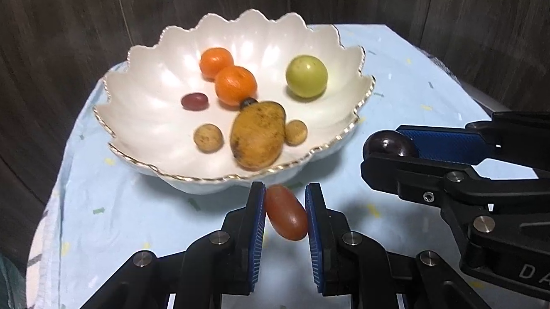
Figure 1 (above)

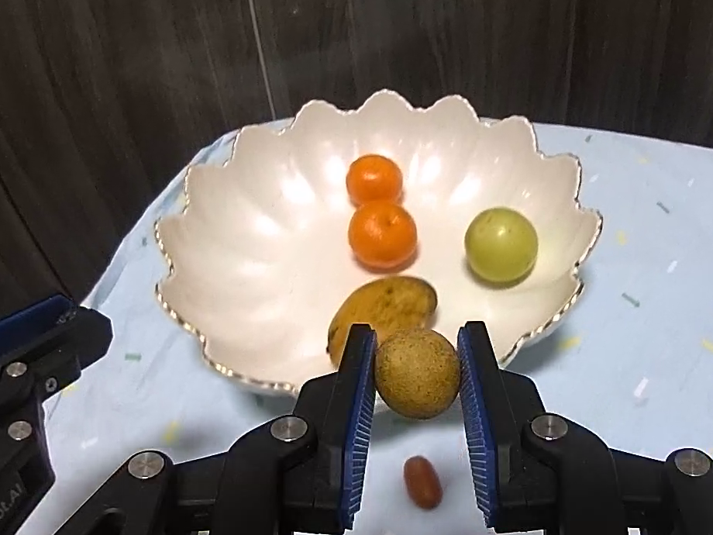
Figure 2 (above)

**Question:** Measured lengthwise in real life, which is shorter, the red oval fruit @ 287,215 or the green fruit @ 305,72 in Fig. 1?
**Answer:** the red oval fruit

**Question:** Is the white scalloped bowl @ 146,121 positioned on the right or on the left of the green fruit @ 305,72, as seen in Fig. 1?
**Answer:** left

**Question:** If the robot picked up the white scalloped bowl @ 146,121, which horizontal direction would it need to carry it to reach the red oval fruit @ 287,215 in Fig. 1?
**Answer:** right

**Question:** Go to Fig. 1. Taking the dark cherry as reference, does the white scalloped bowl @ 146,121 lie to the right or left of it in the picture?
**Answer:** left

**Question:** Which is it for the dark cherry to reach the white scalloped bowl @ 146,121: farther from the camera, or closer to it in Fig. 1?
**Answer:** farther

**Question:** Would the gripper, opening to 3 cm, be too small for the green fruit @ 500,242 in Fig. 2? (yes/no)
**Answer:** yes

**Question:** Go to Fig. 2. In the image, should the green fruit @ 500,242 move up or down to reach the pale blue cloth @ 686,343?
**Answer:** down

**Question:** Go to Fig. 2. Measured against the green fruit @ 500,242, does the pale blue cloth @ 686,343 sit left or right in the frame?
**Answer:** right

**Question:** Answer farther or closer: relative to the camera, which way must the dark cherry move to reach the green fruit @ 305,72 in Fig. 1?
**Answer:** farther

